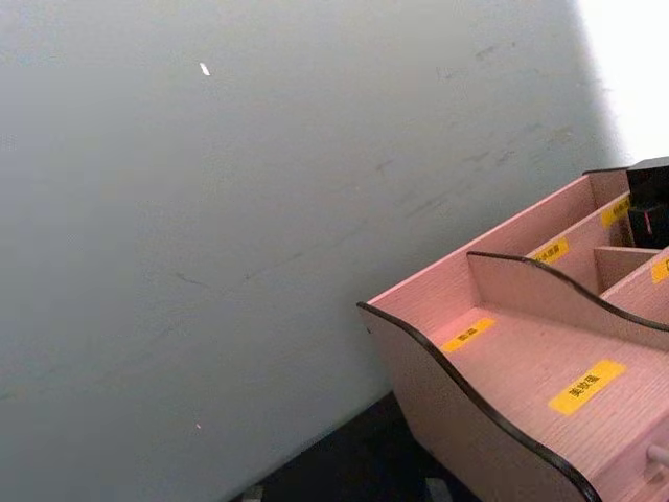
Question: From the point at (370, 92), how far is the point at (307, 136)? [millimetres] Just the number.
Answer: 86

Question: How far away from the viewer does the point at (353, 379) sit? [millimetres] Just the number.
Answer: 487

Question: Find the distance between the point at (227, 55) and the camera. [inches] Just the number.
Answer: 15.4

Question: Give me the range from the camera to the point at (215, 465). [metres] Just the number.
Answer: 0.446

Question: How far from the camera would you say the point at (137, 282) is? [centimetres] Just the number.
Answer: 39.3

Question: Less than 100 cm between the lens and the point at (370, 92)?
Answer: yes

